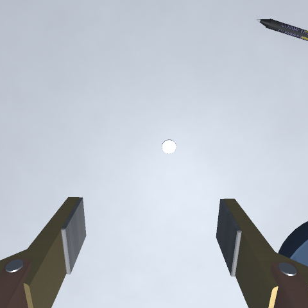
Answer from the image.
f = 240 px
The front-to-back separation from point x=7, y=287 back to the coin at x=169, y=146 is 0.243 metres.
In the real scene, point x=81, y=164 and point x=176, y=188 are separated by 0.128 metres, point to point.
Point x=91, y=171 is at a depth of 0.315 metres.
